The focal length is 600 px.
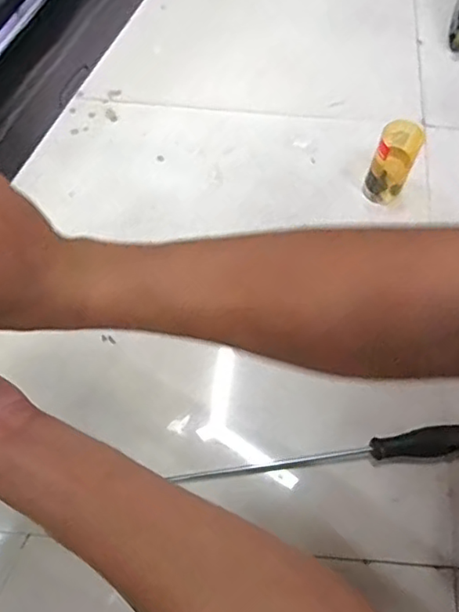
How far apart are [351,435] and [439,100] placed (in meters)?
0.563

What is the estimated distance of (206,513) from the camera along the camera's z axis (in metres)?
0.326

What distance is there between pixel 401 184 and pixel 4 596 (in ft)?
2.291

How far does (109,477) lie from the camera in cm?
33.5

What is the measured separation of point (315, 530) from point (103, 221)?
1.553 feet

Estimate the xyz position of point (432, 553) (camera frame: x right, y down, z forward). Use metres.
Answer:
(0.217, 0.267, 0.616)

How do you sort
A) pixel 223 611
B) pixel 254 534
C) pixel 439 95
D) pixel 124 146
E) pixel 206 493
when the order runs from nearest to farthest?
1. pixel 223 611
2. pixel 254 534
3. pixel 206 493
4. pixel 124 146
5. pixel 439 95

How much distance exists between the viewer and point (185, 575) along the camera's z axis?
0.985ft

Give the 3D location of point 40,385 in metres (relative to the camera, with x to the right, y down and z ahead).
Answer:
(-0.204, 0.089, 0.633)

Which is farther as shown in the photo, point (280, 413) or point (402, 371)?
point (280, 413)

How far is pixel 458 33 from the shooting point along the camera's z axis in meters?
0.951

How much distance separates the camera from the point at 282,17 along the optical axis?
1.010 m

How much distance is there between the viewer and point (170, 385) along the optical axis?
66.9cm

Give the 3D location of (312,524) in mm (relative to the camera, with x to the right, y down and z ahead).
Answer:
(90, 240, 627)

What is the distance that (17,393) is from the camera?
1.212 ft

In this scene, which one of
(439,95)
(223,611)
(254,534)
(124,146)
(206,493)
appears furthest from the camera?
(439,95)

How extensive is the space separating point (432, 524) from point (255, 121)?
1.921ft

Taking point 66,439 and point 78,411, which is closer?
point 66,439

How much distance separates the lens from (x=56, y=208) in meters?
0.807

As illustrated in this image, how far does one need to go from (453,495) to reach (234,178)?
19.49 inches

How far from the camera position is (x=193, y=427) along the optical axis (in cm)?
66.0

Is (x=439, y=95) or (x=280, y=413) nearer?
(x=280, y=413)

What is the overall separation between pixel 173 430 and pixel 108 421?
0.073 metres
